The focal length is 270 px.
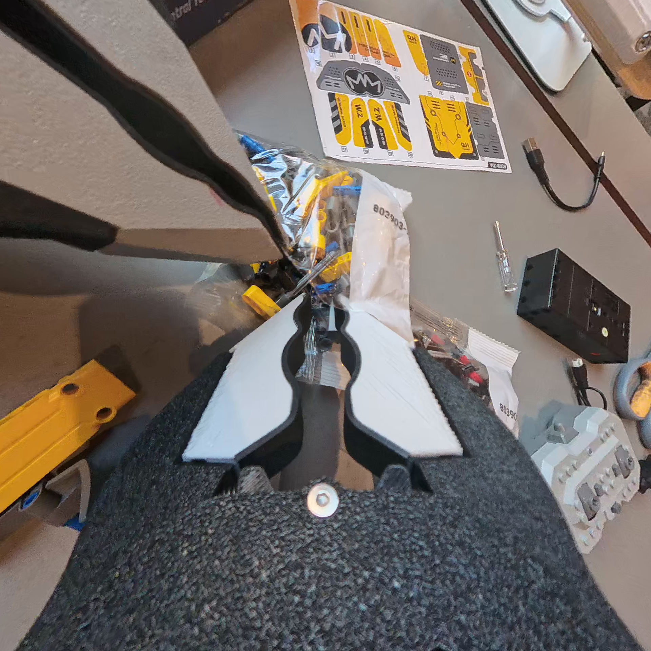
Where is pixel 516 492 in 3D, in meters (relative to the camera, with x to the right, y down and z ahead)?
(0.040, 0.035, 0.057)

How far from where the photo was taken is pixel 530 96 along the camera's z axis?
28.6 centimetres

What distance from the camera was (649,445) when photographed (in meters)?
0.255

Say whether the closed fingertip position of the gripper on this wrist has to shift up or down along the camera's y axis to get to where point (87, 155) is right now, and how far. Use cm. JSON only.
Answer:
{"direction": "up", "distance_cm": 1.9}

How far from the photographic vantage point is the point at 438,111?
23.1 centimetres

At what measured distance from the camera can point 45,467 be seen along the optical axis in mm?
102

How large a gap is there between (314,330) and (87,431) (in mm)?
103

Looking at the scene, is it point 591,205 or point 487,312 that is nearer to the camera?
point 487,312

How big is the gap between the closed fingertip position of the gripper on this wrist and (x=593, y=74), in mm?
494

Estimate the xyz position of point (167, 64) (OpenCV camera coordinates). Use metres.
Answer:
(-0.039, -0.065, 0.068)

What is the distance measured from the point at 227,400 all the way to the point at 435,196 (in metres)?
0.217

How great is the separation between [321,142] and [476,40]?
229mm

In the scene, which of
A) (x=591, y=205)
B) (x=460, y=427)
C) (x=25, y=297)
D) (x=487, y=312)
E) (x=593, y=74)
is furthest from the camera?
(x=593, y=74)

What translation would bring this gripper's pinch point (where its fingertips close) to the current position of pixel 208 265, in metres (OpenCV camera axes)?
(-0.062, -0.018, -0.007)

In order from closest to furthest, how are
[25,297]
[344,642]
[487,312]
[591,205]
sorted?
[344,642] < [25,297] < [487,312] < [591,205]

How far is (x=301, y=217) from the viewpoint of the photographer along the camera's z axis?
0.133 metres

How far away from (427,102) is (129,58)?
24.5cm

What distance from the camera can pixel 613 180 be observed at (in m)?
0.324

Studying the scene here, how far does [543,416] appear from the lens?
0.721 feet

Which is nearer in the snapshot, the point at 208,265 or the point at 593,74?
the point at 208,265

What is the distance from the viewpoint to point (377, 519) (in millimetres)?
49

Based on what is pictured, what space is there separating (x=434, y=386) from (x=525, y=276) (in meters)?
0.217

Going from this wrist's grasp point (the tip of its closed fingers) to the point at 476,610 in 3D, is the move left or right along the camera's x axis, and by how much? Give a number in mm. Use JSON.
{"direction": "right", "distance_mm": 22}

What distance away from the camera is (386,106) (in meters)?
0.209

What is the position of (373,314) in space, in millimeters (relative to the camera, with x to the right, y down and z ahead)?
(23, -5, 128)

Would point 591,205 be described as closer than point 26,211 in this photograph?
No

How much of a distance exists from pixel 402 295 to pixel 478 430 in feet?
0.285
